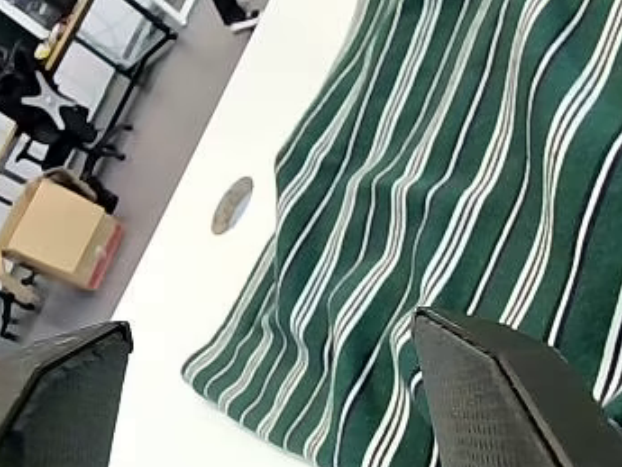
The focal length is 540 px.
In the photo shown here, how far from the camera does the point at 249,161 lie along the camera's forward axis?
18.09 inches

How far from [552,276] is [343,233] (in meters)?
0.13

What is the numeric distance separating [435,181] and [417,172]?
17 mm

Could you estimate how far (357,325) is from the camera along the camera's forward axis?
25.2 centimetres

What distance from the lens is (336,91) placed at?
40.3 centimetres

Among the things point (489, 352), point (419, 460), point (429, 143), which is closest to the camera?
point (489, 352)

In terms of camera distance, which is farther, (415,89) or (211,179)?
(211,179)

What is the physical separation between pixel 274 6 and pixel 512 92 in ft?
1.35

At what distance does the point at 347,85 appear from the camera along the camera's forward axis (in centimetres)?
39.7

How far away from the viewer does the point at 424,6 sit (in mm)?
372

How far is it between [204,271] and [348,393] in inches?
8.40

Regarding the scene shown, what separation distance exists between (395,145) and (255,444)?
0.18 m

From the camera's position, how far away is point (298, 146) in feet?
1.30

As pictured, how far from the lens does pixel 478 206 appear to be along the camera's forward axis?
0.24 m

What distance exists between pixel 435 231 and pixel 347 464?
0.355 ft

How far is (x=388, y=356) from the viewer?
0.23 m

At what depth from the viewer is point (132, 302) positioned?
1.595ft

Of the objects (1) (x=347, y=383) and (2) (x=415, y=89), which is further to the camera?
(2) (x=415, y=89)

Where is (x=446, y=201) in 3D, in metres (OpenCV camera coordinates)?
(0.060, -0.014, 0.258)

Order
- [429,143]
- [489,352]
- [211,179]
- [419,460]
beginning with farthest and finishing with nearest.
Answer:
[211,179], [429,143], [419,460], [489,352]

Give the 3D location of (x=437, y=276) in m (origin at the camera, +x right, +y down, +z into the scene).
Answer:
(0.052, 0.019, 0.236)

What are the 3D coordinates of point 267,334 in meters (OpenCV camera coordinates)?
(-0.025, 0.058, 0.310)

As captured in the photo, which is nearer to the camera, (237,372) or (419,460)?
(419,460)
